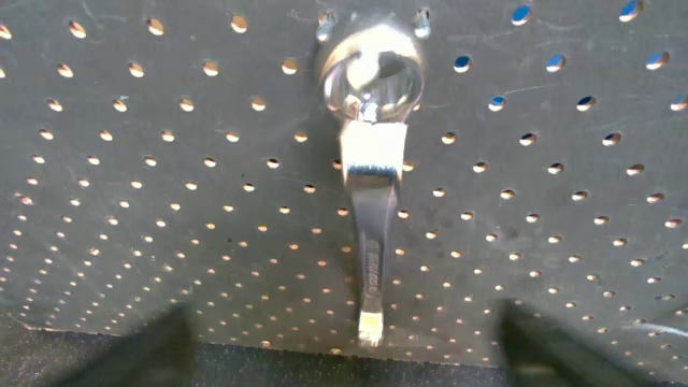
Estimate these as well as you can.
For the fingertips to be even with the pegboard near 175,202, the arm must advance 0.064m.
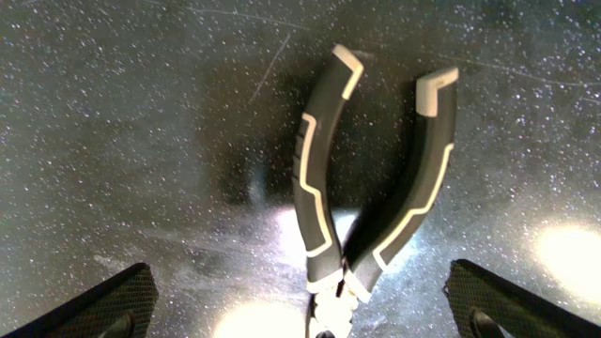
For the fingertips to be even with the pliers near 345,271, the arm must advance 0.025m.
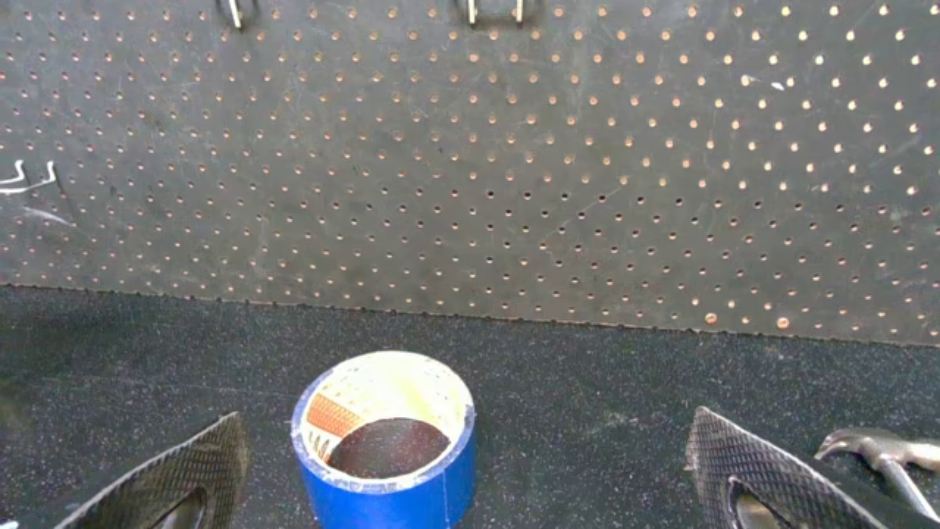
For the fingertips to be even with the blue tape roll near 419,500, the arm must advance 0.067m.
